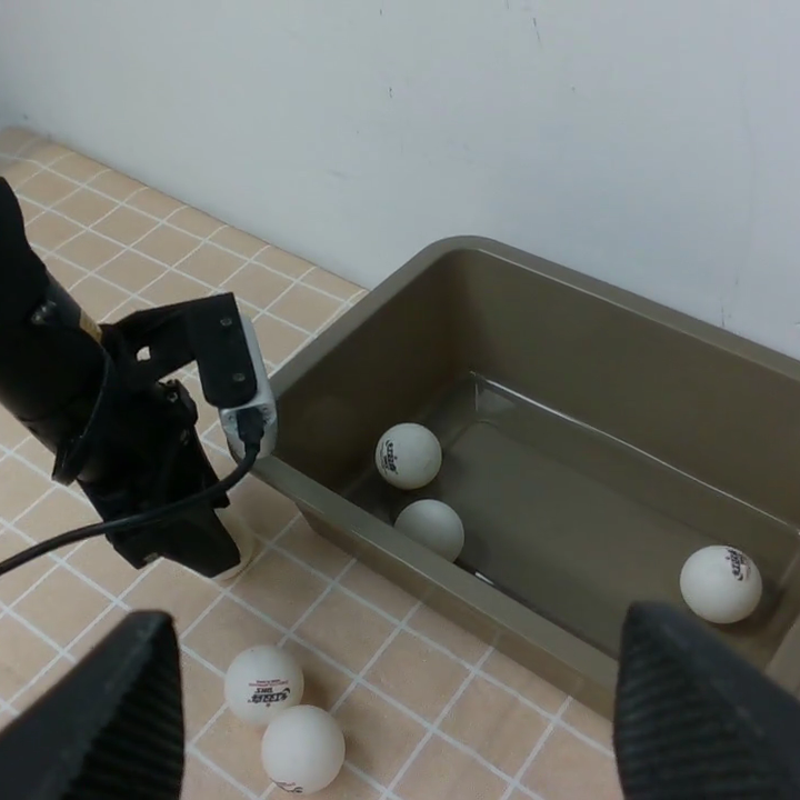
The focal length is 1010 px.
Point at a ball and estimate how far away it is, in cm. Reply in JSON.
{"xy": [720, 579], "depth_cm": 51.6}
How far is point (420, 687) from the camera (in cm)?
52.5
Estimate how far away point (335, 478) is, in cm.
61.1
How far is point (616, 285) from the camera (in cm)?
59.9
